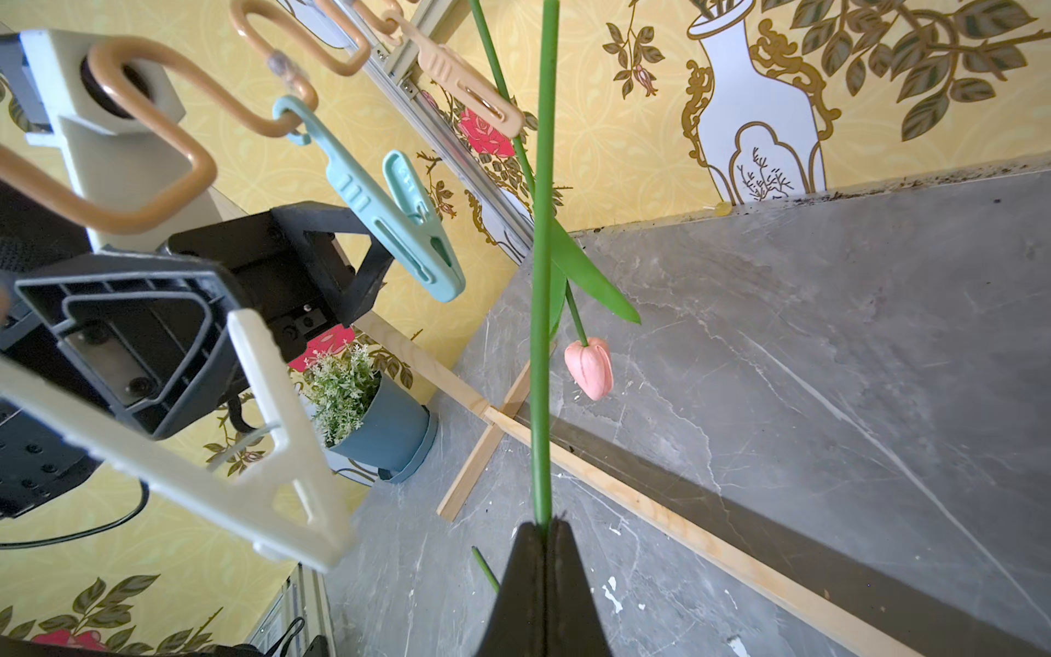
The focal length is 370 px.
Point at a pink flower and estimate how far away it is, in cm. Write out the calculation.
Position in the image: (487, 140)
Edge pixels: (460, 121), (508, 157)
Apparent size = sqrt((508 - 460)**2 + (157 - 121)**2) = 60 px
Physical size ~ 11.1 cm
Depth = focal length * physical size / apparent size = 370 * 11.1 / 60 = 68.5 cm
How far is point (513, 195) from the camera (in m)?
0.80
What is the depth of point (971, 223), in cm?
30.4
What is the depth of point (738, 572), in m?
0.24
